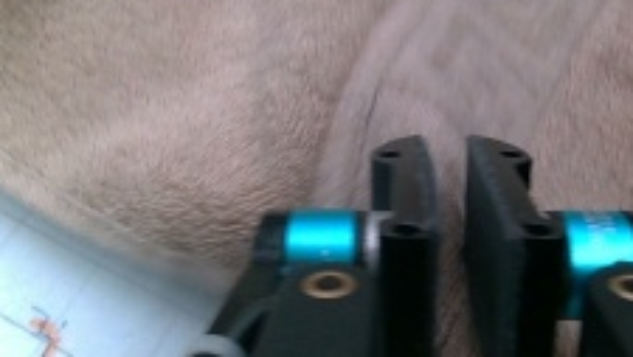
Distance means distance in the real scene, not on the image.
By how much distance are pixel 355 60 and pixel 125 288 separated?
76 millimetres

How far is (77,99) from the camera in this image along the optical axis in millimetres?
150

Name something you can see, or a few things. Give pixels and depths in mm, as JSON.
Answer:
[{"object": "patterned hem", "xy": [521, 7], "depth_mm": 162}]

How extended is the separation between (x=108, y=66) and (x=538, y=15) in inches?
4.48

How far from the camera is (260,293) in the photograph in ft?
0.252

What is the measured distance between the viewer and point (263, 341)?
6.2 centimetres

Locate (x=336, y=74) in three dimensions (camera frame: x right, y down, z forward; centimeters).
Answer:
(0.5, -2.4, 14.1)

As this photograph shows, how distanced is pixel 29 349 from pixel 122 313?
0.021 m

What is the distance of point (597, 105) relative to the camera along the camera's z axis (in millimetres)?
151

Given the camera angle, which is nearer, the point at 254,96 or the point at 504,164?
the point at 504,164

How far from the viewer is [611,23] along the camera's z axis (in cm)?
16.1

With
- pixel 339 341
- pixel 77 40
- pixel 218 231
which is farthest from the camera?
pixel 77 40

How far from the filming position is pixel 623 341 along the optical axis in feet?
0.195

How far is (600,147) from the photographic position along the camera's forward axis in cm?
14.4

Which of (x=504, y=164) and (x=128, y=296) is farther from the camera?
(x=128, y=296)

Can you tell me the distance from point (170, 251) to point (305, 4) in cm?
6.9

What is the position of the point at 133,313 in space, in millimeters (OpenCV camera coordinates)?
(-41, 31, 147)

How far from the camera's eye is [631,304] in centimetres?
6.4
